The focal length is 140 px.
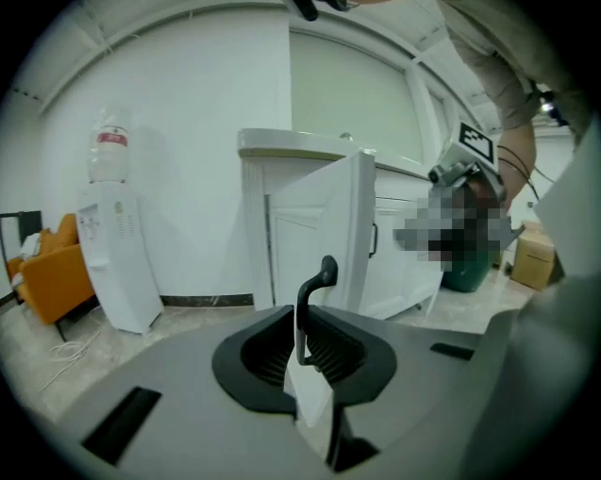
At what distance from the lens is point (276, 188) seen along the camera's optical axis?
1.108 feet

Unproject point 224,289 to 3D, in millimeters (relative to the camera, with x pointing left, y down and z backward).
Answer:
(496, 320, -835)

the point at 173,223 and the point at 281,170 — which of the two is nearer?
the point at 281,170

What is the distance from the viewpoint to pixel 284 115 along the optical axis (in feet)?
2.300

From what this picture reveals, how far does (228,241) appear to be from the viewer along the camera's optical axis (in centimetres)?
79.1

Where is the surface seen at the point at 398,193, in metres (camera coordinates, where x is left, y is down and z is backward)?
(-0.341, -0.161, -0.427)

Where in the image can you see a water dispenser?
(115, 253)

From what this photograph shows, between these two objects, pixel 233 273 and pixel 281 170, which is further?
pixel 233 273

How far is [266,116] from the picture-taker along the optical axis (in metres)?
0.680

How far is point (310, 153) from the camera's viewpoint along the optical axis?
12.21 inches

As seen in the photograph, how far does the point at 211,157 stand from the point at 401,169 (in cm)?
91.3

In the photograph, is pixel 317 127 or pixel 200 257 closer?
pixel 200 257

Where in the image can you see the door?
(319, 221)

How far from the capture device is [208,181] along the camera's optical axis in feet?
2.262

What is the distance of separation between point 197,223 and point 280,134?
2.374 ft

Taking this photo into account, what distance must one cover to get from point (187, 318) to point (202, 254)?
46.0cm

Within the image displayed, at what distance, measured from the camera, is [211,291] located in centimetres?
82.0

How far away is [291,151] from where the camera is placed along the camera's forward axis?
0.296 meters

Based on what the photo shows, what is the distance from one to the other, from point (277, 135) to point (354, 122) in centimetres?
114.5
